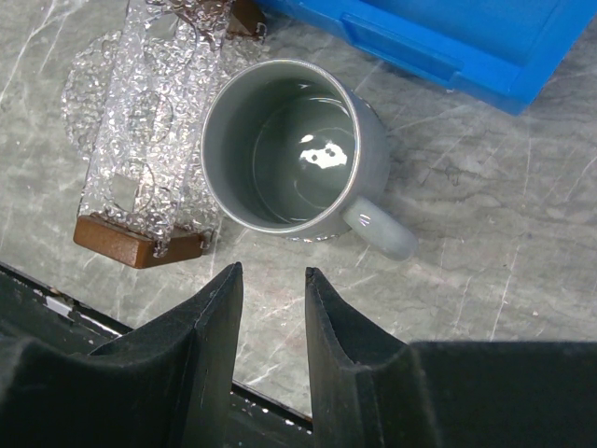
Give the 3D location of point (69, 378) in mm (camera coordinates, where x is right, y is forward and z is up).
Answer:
(-22, 39, -15)

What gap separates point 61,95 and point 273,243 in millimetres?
243

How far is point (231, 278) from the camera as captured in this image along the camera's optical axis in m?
0.12

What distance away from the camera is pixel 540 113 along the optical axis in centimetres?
25.3

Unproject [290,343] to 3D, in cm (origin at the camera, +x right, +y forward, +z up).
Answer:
(-0.6, 30.5, -9.0)

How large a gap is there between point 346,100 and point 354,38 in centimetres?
8.0

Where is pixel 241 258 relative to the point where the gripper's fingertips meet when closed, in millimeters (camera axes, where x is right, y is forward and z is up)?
(-35, 165, -8)

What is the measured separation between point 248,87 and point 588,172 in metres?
0.21

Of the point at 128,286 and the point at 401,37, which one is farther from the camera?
the point at 128,286

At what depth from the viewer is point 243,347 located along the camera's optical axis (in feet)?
1.04

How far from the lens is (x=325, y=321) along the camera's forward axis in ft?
0.30

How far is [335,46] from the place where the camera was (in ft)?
0.94

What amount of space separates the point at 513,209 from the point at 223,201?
0.18 m

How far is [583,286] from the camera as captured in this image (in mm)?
250

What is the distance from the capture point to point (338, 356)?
0.07 m

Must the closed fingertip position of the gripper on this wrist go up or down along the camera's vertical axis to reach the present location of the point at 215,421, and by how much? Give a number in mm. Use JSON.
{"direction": "down", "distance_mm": 30}

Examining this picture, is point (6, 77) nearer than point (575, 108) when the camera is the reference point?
No

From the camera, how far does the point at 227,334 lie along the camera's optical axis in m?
0.11

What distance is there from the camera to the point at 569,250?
0.824 feet

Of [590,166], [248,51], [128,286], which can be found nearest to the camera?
[590,166]

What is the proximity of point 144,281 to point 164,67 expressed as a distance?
7.01 inches

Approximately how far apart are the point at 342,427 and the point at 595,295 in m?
0.26

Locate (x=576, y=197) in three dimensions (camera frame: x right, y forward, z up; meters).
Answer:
(0.169, 0.249, 0.016)

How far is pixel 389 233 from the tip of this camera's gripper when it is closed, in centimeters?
7.8

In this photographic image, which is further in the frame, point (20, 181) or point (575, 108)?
point (20, 181)

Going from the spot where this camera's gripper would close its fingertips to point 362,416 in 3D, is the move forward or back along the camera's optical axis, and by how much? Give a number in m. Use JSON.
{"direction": "back", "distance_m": 0.099}

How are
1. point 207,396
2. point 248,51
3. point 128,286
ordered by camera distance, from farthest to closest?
point 128,286, point 248,51, point 207,396
